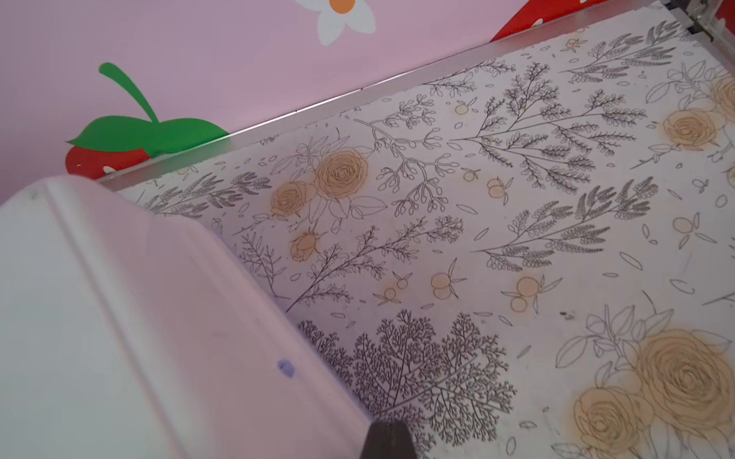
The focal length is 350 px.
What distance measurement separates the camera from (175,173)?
0.297 m

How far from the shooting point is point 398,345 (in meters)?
0.192

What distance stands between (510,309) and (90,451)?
0.175m

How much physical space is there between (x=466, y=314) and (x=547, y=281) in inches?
1.90

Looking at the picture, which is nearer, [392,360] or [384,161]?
[392,360]

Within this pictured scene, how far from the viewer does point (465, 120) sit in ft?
0.815

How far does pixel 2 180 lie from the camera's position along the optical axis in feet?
1.074

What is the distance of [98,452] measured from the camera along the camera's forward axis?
0.243 feet

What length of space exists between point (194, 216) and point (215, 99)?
0.095 meters

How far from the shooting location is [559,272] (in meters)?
0.187

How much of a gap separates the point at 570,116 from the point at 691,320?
133mm

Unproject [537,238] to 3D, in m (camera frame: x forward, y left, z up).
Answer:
(0.199, -0.100, -0.005)

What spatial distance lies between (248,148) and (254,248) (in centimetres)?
8.6

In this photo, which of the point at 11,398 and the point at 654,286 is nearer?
the point at 11,398

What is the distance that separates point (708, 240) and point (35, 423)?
27.3 cm

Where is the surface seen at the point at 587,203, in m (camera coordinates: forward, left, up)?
(0.200, -0.131, 0.014)

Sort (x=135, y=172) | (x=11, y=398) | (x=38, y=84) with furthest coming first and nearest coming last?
(x=135, y=172) > (x=38, y=84) > (x=11, y=398)

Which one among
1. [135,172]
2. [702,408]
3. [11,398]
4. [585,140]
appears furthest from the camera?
[135,172]

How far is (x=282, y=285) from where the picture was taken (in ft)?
0.746

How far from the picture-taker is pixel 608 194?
0.654ft

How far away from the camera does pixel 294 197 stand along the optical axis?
0.256 meters

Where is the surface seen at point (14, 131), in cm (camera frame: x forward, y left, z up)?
(29.4, 27.3, 7.1)

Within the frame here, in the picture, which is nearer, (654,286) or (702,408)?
(702,408)
